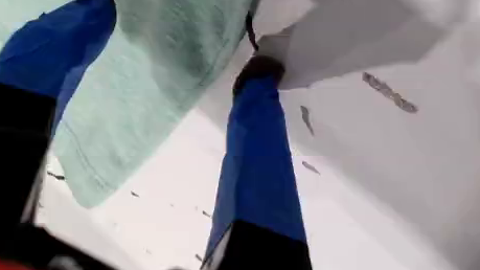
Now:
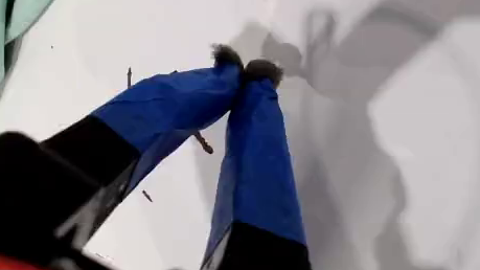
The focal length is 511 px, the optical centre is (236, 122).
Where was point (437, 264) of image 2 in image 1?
out of view
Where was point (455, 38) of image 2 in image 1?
out of view
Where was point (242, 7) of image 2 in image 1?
out of view
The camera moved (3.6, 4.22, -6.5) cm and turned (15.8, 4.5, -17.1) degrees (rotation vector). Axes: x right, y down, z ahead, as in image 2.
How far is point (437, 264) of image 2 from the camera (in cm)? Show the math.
Match in image 1: out of view, so can't triangulate
Estimated depth ≈ 16.6 cm
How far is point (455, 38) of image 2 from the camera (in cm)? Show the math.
Match in image 1: out of view, so can't triangulate
Estimated depth ≈ 15.4 cm
